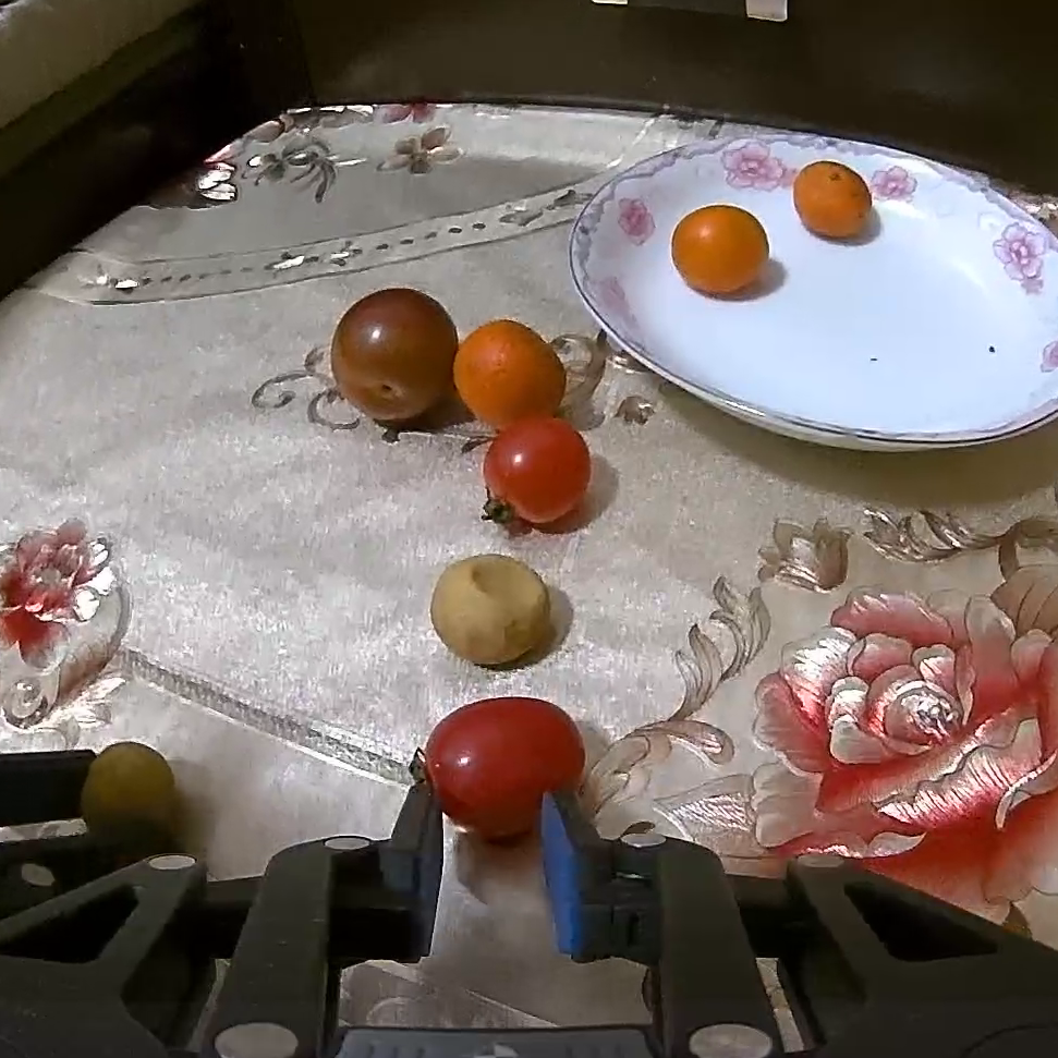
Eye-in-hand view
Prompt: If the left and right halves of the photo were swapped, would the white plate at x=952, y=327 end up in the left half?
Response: Yes.

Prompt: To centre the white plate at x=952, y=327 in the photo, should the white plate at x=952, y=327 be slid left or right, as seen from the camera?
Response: Left.

